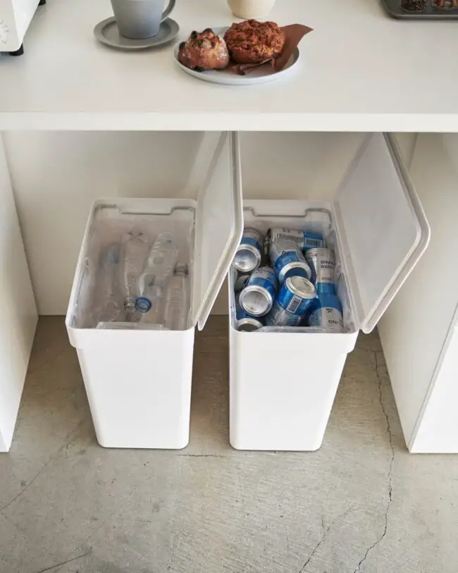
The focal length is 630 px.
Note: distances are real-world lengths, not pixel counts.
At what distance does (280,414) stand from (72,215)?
70 cm

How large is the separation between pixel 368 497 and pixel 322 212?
642 millimetres

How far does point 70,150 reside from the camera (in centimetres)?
143

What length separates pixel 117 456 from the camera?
1.42m

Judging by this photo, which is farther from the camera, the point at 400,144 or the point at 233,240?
the point at 400,144

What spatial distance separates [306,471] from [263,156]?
28.3 inches

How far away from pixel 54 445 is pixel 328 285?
711 mm

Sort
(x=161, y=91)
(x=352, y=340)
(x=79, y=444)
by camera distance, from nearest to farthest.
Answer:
(x=161, y=91) < (x=352, y=340) < (x=79, y=444)

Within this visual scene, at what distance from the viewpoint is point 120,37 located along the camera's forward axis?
1107 millimetres

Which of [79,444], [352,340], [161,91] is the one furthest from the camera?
[79,444]

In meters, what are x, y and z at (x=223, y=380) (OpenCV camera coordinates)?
(-0.01, 0.23, 1.59)

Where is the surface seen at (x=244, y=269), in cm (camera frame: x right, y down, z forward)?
(3, -4, 137)

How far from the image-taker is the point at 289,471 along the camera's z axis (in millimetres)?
1403

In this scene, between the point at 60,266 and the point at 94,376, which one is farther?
the point at 60,266

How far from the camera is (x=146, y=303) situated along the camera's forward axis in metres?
1.35

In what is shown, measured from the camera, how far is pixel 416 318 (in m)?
1.41

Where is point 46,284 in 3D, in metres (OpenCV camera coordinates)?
(-0.48, -0.01, 1.68)

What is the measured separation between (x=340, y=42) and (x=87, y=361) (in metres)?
0.75

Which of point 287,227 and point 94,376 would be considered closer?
point 94,376

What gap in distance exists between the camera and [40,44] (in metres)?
1.09

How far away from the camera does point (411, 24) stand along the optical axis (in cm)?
117

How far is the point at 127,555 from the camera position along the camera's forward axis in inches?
49.1

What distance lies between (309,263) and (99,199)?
505 millimetres
